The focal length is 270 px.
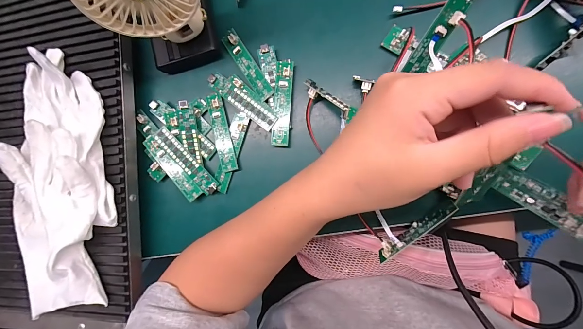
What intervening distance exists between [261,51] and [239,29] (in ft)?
0.12

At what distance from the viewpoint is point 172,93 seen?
300 millimetres

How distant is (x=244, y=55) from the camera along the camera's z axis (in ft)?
0.92

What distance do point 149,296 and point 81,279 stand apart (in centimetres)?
7.9

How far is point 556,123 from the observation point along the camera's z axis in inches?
4.48

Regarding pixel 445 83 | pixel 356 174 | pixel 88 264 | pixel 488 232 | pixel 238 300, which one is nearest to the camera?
pixel 445 83

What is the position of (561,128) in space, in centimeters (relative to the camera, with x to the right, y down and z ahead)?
(11.3, -1.5, 11.4)

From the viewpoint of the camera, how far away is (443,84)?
11.9 centimetres

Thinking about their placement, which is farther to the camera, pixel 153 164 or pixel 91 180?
pixel 153 164

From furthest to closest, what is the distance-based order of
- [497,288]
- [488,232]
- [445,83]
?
[488,232]
[497,288]
[445,83]

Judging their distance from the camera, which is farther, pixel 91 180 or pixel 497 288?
pixel 497 288

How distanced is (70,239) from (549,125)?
1.138 ft

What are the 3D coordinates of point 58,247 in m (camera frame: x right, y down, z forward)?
(-0.210, 0.075, 0.245)

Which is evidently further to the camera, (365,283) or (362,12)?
(365,283)

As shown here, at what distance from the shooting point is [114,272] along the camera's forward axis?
27.0 cm

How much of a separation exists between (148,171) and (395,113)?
0.857ft

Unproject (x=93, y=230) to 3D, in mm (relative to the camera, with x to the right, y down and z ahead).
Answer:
(-191, 64, 261)

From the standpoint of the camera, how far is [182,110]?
279 millimetres

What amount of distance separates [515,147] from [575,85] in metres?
0.19

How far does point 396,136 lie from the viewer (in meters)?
0.13

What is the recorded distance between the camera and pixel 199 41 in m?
0.27

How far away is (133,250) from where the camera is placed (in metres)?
0.28

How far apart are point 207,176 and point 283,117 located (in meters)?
0.10
